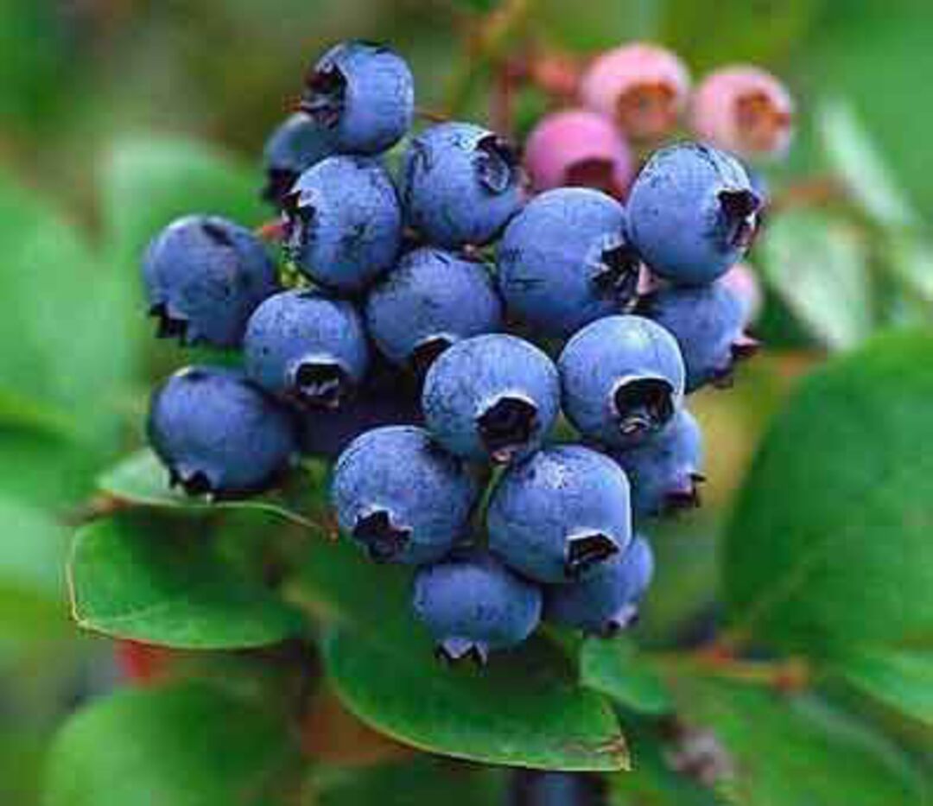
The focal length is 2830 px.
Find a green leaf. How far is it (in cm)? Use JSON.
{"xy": [447, 695], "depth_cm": 26.8}
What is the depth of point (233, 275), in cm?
26.9
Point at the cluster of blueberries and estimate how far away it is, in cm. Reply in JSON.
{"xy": [452, 354], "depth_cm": 24.9}
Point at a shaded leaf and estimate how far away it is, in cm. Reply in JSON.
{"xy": [169, 587], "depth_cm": 27.2}
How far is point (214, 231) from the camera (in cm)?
27.1
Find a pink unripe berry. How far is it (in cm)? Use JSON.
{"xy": [637, 89], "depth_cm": 30.6}
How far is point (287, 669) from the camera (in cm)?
30.7
